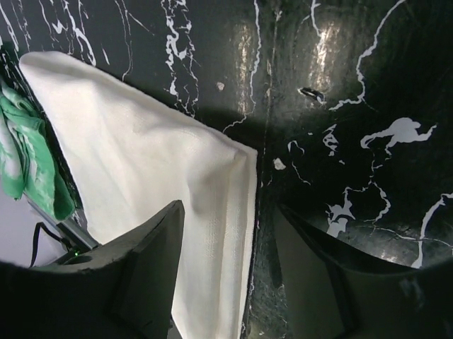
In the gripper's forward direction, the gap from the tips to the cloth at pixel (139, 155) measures 4.7 centimetres.
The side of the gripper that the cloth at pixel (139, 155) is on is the left.
